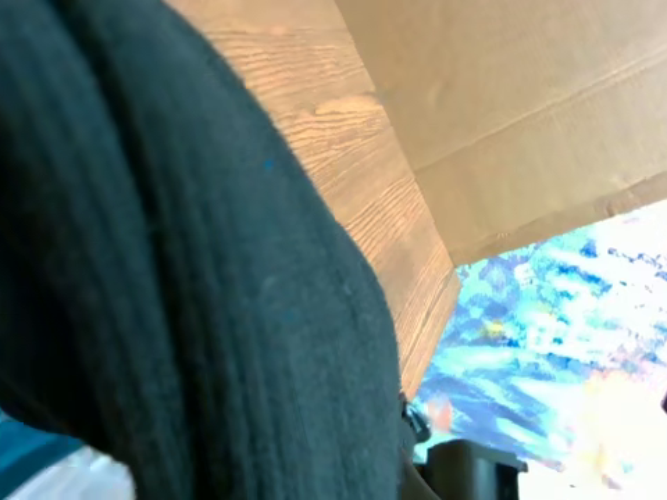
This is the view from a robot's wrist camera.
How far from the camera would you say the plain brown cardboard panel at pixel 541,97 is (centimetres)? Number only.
76.4

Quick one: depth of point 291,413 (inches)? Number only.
2.3

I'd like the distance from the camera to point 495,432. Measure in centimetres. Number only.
106.0

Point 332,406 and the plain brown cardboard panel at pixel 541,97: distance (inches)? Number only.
32.3

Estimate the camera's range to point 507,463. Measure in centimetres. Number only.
39.1

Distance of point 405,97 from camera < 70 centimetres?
no

